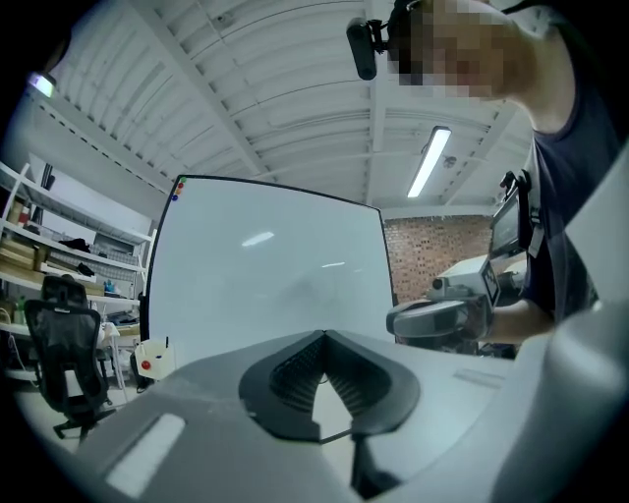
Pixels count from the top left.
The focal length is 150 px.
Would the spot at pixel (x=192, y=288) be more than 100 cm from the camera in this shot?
Nope
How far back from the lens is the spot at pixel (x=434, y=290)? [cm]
20.9 cm, roughly.
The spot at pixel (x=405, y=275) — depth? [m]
2.239 m, roughly.
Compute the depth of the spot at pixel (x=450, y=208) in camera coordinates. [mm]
Around 2349 mm.
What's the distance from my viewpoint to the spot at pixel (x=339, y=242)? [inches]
Approximately 29.2 in.
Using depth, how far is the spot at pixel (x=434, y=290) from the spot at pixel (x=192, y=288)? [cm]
Approximately 70.0 cm.
